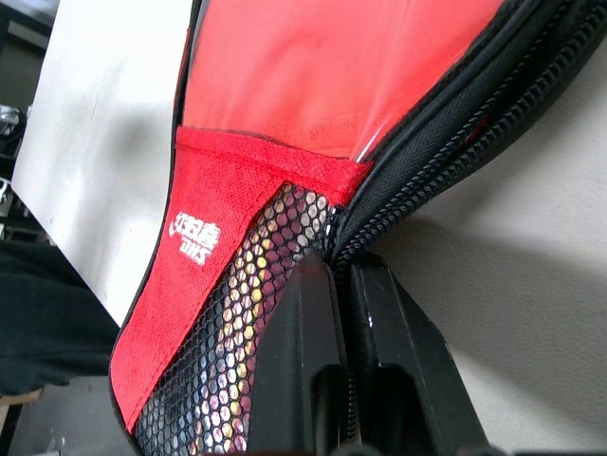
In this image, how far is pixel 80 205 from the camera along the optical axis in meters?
0.365

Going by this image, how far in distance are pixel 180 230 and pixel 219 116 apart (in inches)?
1.92

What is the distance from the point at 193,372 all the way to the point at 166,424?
0.077 ft

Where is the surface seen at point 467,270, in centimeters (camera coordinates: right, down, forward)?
(4.3, 1.1, 9.5)

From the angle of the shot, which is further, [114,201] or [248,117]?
[114,201]

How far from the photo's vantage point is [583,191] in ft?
0.263

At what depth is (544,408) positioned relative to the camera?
8.1 centimetres

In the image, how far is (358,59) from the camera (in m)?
0.098

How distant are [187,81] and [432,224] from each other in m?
0.143

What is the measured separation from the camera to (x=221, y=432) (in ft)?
0.336

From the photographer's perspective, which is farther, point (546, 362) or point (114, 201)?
point (114, 201)

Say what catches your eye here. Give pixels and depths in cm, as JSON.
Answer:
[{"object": "zipper track", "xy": [447, 113], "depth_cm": 7.0}]

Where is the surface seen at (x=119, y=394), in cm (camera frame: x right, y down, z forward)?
(-7.7, 7.1, 15.9)

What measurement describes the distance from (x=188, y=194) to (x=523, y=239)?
115 mm

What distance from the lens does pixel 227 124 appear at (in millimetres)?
146

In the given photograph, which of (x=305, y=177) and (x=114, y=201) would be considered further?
(x=114, y=201)

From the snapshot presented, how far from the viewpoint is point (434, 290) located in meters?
0.099

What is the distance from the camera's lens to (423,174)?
0.238ft
